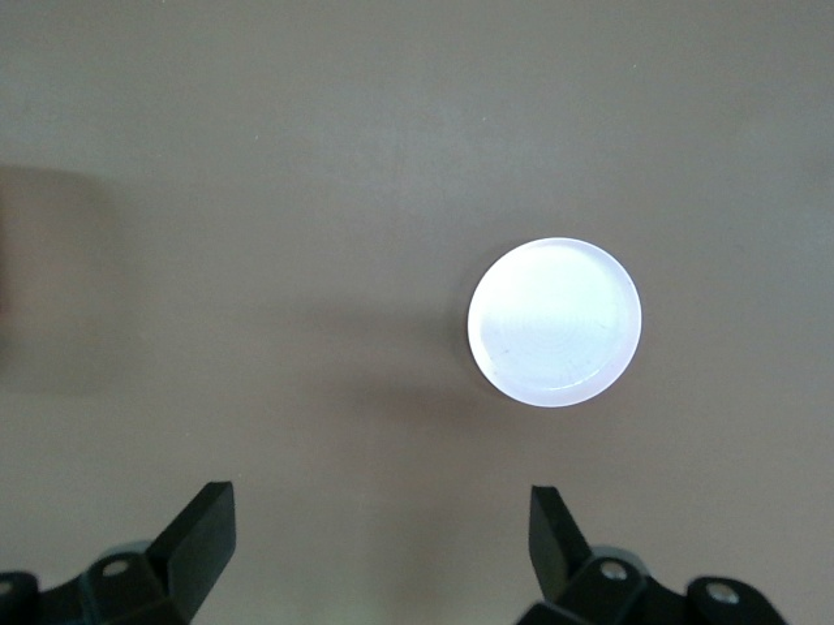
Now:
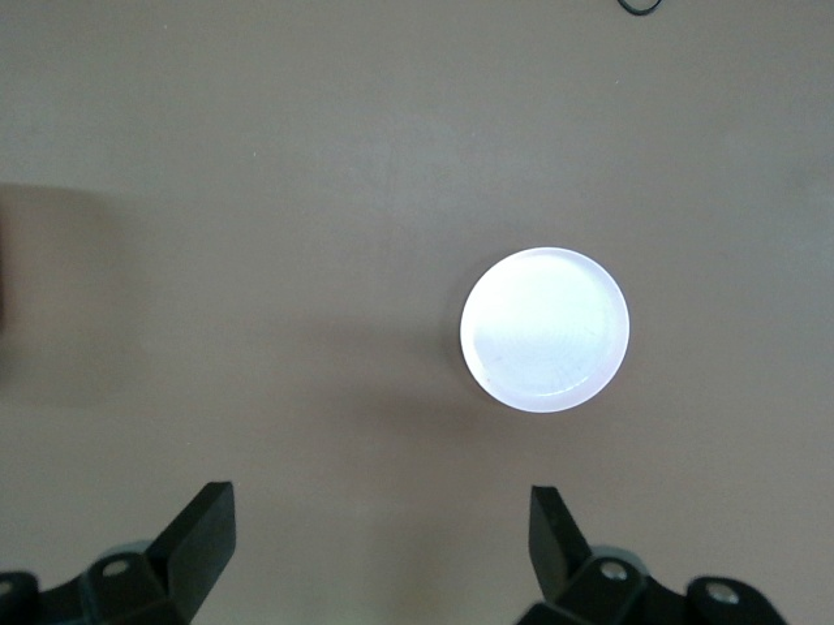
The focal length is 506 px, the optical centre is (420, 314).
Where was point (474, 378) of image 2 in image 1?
[481, 371]
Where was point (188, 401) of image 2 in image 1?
[187, 391]
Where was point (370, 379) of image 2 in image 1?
[374, 371]
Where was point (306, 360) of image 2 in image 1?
[309, 350]
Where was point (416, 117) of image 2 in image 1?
[425, 101]
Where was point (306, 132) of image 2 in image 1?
[311, 114]
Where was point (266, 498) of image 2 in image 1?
[266, 489]
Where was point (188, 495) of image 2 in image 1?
[187, 486]
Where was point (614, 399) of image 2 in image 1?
[623, 394]
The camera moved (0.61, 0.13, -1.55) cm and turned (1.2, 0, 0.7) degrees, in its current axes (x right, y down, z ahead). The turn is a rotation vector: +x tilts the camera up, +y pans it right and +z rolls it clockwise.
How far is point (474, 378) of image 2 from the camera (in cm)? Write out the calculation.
Match in image 1: (481, 371)
Lens distortion: small
Corrected for the turn = (481, 371) rotated by (-1.2, 0, -0.7) degrees = (482, 381)
Parallax in x = 482 − 474 = 8 px, too small to triangulate
Estimated depth ≈ 56.4 cm
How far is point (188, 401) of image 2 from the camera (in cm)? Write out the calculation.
Match in image 1: (187, 391)
Lens distortion: small
Corrected for the turn = (187, 391) rotated by (-1.2, 0, -0.7) degrees = (187, 405)
Parallax in y = 405 − 401 = 4 px, too small to triangulate
Estimated depth ≈ 59.4 cm
